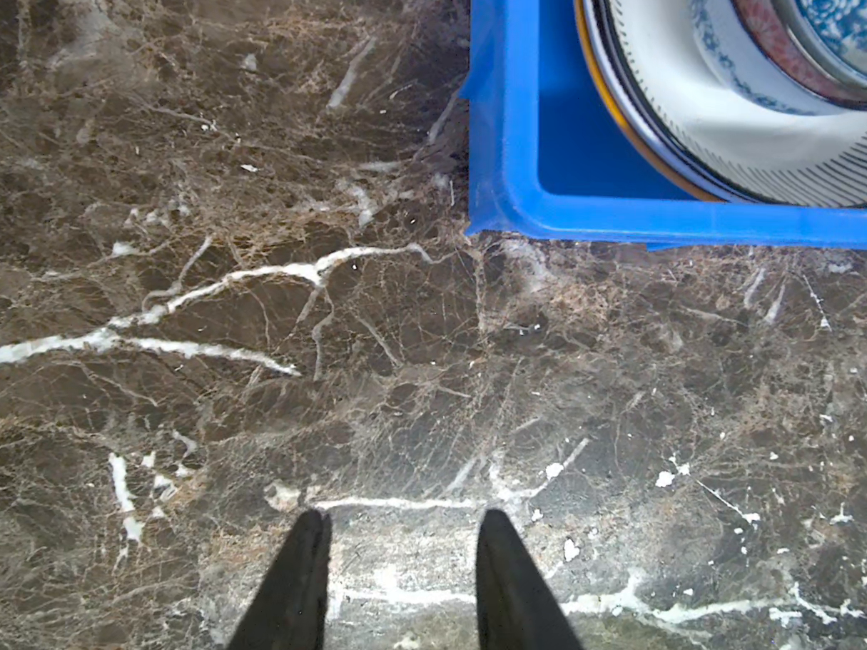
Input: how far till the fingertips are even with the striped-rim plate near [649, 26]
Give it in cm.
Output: About 19.3 cm.
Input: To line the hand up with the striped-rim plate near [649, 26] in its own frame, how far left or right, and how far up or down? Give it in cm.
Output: It's 12.3 cm to the right and 8.1 cm up in the gripper's frame.
